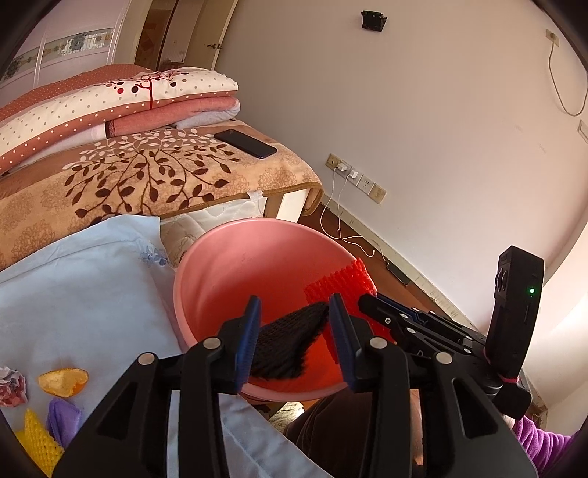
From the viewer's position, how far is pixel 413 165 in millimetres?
1030

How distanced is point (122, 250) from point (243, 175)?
0.275 metres

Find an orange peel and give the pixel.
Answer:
(63, 381)

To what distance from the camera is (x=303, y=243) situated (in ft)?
1.034

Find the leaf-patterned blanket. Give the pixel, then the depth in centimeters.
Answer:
[147, 177], 31.3 centimeters

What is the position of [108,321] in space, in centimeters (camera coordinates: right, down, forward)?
(-18.5, 7.9, 15.8)

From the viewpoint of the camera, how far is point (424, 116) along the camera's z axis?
890 mm

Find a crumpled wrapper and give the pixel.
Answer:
[12, 387]

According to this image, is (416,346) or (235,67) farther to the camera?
(235,67)

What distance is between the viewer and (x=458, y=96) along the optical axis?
724mm

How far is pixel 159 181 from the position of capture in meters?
0.320

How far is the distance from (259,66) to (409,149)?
139.8 centimetres

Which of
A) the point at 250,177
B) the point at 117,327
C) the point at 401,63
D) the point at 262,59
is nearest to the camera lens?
the point at 117,327

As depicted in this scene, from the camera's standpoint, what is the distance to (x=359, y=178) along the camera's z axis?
4.104ft

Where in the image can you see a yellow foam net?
(37,441)

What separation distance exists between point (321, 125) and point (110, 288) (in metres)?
1.430

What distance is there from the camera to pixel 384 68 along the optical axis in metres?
0.903

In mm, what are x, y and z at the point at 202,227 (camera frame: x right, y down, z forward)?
(-184, -30, 423)

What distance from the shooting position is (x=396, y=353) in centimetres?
6.8

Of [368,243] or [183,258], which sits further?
[368,243]

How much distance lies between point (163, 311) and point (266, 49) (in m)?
2.010
